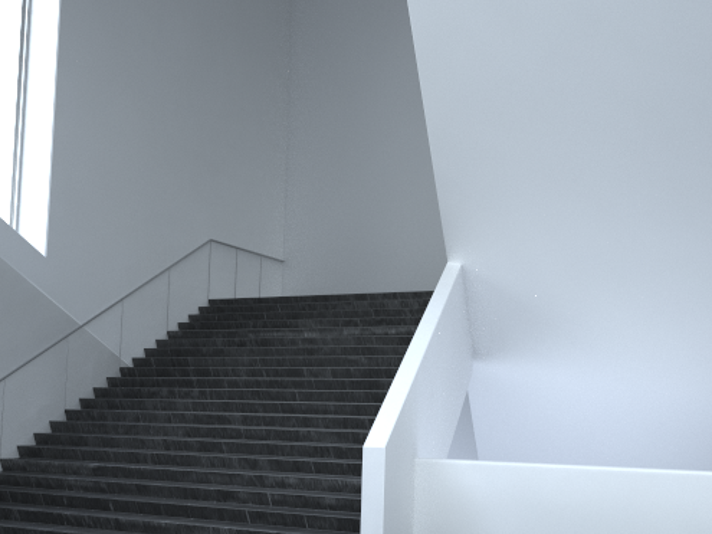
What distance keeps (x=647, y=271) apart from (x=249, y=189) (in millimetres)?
11232

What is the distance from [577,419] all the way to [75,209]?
8.25 m

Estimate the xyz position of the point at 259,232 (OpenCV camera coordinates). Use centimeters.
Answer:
(-192, -69, 2575)

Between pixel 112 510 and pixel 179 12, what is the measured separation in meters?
10.4

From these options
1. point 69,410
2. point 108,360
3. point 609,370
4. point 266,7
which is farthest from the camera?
point 266,7

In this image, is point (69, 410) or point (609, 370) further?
point (69, 410)

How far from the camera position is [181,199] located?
2267 centimetres

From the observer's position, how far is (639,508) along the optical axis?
41.0 ft

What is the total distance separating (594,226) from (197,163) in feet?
31.4

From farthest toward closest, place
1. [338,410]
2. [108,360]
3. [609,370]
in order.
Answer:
[108,360] → [609,370] → [338,410]

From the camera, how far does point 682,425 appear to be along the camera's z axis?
17850mm

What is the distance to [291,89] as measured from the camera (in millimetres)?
27225

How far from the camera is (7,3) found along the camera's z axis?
748 inches

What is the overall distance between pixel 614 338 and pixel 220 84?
1020 centimetres

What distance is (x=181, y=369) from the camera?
1984cm

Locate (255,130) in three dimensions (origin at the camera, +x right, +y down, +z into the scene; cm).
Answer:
(-199, -272, 2561)

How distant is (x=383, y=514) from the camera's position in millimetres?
12253

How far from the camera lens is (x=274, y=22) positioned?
26.5m

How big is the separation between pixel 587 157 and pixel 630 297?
94.1 inches

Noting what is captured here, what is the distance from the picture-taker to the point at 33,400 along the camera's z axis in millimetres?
18427

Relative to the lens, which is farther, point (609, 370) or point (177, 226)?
point (177, 226)

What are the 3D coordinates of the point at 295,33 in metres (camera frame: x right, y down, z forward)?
(-1.27, -4.96, 27.34)

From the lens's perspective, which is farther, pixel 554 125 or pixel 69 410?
pixel 69 410
